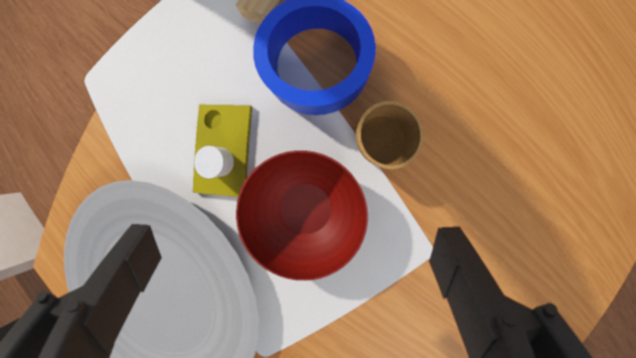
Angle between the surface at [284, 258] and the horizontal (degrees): 59 deg
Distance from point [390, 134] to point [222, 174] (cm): 15.6 cm
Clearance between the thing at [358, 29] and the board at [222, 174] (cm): 2.3 cm
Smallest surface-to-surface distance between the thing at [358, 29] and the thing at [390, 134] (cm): 1.7 cm
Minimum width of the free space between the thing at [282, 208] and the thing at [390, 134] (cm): 1.6 cm
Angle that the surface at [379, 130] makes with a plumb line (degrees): 90 deg
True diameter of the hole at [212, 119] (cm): 1.9 cm
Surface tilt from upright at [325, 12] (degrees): 1 deg
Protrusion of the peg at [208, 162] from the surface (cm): 2.9 cm
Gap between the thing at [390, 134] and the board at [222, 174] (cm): 9.9 cm
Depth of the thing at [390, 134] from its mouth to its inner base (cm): 4.5 cm
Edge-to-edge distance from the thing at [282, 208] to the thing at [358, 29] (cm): 3.5 cm
